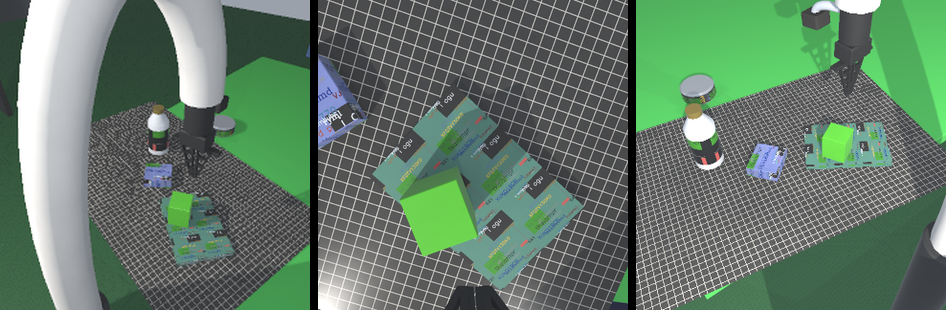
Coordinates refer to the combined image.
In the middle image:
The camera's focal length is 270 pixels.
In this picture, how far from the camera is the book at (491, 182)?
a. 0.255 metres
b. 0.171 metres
a
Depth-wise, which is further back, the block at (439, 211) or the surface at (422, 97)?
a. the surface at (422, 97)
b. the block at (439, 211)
a
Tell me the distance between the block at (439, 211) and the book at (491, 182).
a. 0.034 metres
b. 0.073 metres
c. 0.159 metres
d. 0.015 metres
b
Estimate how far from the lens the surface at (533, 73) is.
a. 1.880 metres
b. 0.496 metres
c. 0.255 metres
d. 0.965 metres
c
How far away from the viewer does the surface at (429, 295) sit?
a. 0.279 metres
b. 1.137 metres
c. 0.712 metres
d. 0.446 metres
a
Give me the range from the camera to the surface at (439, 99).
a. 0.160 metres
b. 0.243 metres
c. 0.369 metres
b
